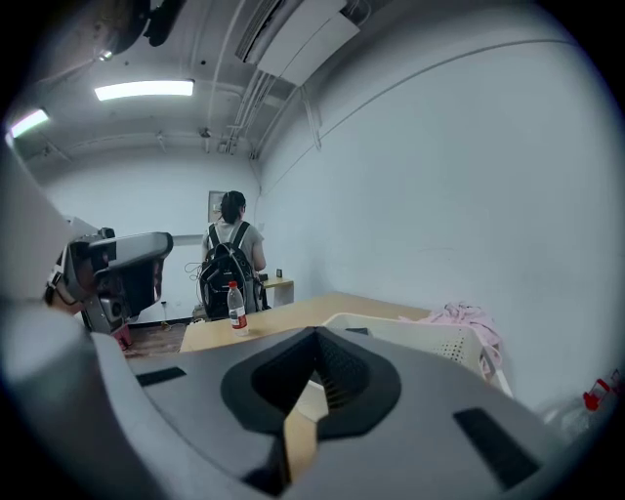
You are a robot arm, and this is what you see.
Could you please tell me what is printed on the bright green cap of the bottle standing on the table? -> The bottle's cap is red, not green.
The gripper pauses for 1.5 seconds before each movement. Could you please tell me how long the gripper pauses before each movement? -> 1.5 seconds
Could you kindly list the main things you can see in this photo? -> A person, backpack, bottle, table, basket, pink cloth and ceiling lights.
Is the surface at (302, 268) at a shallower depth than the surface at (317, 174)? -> no
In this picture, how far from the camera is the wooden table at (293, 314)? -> Around 0.75 metres.
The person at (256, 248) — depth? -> About 1.03 metres.
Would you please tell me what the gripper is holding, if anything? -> It doesn't appear to be holding anything.
